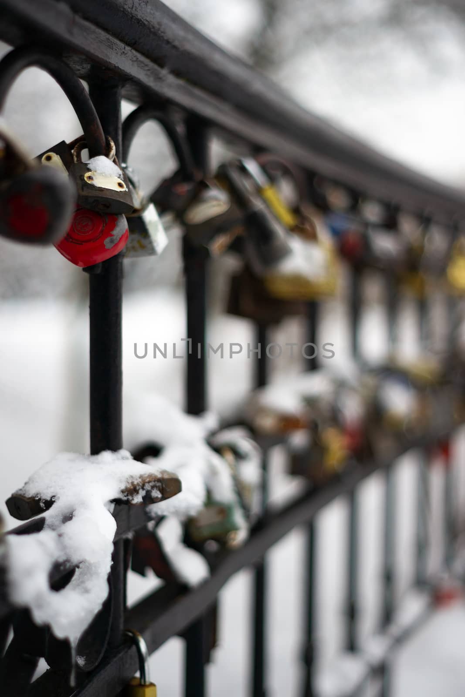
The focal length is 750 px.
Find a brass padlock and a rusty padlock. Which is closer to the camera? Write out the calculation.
Brass padlock: at (306, 264), depth ≈ 65.9 cm
Rusty padlock: at (144, 224), depth ≈ 47.7 cm
Compare the depths: 47.7 < 65.9
Answer: rusty padlock
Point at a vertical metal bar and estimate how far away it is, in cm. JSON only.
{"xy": [106, 347], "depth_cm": 49.2}
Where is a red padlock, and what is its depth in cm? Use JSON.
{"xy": [93, 237], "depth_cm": 43.5}
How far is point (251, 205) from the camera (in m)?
0.58
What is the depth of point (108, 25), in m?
0.45
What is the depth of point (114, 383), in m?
0.50
